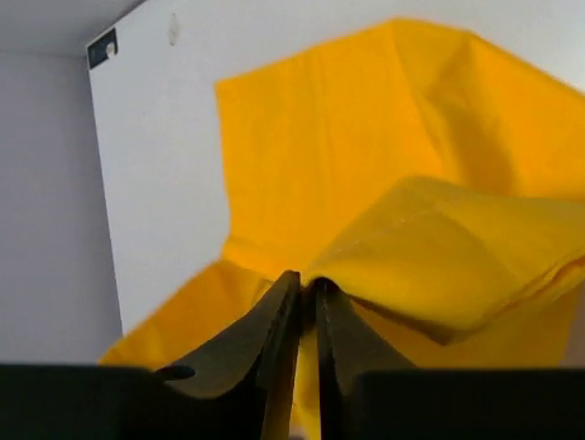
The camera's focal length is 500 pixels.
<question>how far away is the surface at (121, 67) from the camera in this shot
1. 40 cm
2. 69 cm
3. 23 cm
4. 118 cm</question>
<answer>2</answer>
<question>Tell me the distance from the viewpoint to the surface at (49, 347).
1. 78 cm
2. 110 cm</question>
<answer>1</answer>
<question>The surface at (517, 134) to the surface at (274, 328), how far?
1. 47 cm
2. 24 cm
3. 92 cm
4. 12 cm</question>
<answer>2</answer>
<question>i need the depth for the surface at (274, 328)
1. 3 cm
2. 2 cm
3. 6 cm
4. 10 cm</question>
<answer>4</answer>
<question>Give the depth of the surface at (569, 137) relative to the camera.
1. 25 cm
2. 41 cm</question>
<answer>1</answer>
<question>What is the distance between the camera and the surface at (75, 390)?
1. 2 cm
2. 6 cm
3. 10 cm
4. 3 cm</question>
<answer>4</answer>
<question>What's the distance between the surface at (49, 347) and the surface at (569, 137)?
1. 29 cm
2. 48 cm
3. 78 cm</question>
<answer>3</answer>
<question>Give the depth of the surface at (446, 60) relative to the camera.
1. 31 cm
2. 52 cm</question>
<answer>1</answer>
